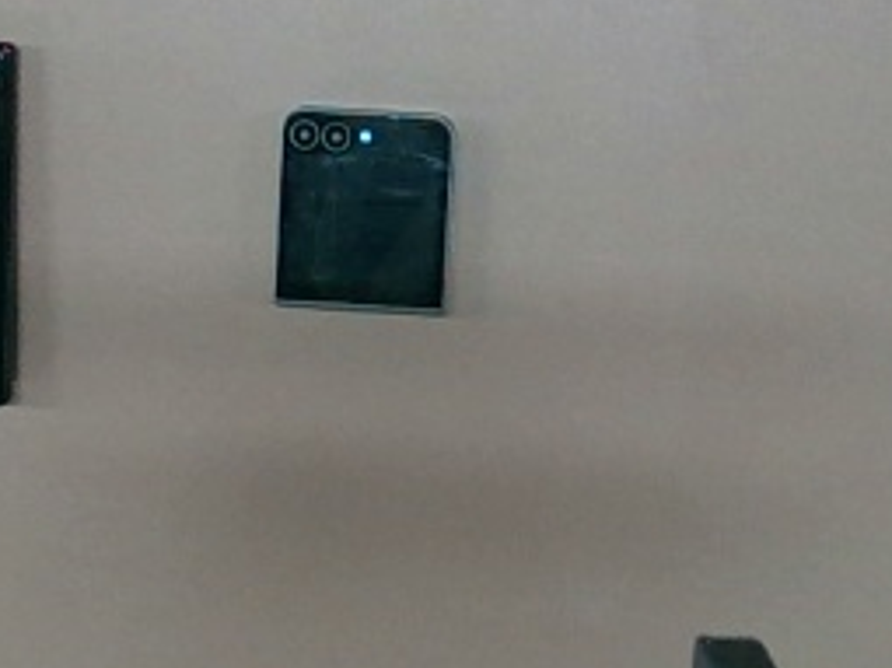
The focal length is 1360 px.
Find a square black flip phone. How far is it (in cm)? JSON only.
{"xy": [365, 173], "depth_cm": 57.0}
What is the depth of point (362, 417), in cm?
58.3
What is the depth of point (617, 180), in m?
0.565
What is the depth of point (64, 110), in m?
0.579
